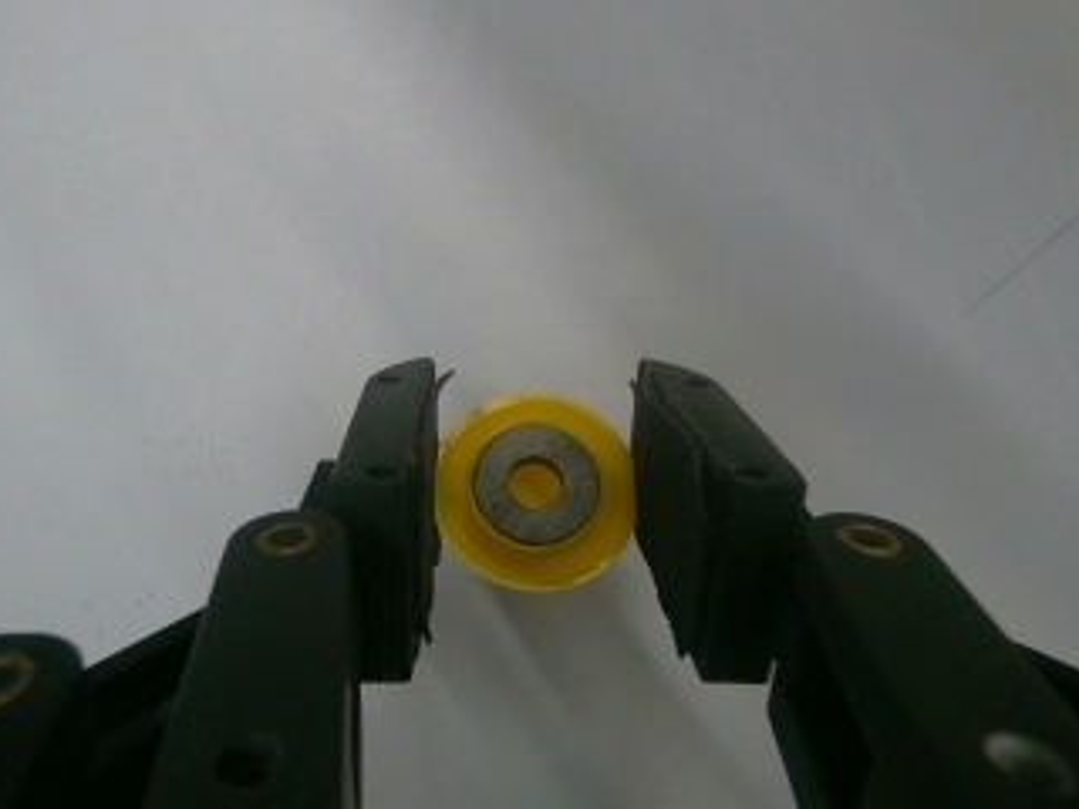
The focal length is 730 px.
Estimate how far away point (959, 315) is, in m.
0.14
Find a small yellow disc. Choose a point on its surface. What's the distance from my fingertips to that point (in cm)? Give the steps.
Where the fingertips would meet: at (534, 460), depth: about 11.2 cm
Small yellow disc: at (544, 530), depth: about 9.0 cm
Forward = object depth - fingertip depth = 9.0 - 11.2 = -2.2 cm
Right of the fingertips: about -0.1 cm
Down from the fingertips: about 0.7 cm
Total distance = sqrt(forward^2 + right^2 + down^2) = sqrt((-2.2)^2 + (-0.1)^2 + 0.7^2) = 2.3 cm
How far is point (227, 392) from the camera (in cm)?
13.8
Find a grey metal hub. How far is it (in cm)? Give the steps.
Location: (524, 446)
Edges: (484, 459), (593, 513)
Apparent size = sqrt((593 - 484)^2 + (513 - 459)^2) = 122 px
Actual size: about 1.5 cm
Depth = focal length * actual size / apparent size = 730 * 1.5 / 122 = 9.0 cm
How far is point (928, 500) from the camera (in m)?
0.13
